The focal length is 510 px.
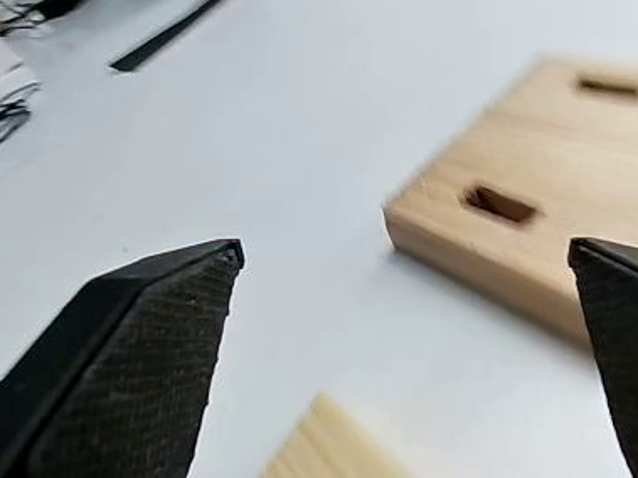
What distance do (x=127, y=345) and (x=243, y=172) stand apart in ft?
0.958

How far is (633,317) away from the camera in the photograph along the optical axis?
7.0 centimetres

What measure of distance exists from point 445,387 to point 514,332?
0.034 meters

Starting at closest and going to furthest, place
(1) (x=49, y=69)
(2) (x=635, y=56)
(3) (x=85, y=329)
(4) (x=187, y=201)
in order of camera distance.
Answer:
(3) (x=85, y=329), (2) (x=635, y=56), (4) (x=187, y=201), (1) (x=49, y=69)

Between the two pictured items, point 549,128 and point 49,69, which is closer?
point 549,128

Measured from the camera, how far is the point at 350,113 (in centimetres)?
35.1

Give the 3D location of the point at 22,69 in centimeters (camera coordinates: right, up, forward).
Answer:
(-42.1, 24.5, 79.4)

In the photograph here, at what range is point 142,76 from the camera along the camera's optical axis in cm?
57.8

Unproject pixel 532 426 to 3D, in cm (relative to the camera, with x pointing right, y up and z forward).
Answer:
(6.9, -6.1, 16.1)

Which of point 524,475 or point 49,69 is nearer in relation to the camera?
point 524,475

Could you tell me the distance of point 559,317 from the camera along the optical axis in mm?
175

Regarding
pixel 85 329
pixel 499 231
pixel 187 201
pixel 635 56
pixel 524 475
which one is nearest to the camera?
pixel 85 329

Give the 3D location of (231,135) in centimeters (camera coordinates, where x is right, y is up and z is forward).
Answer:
(-6.5, 7.9, 39.7)

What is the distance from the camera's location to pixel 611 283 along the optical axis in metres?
0.077

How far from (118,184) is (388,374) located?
11.55 inches

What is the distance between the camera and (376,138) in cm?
31.9

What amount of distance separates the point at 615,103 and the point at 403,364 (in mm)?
152

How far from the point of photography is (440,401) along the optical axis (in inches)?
7.12

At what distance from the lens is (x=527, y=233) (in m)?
0.186

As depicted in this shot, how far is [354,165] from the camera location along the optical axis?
1.009 feet

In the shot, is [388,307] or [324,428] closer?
[324,428]

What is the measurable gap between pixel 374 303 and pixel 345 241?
48 millimetres

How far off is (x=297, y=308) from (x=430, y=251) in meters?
0.068
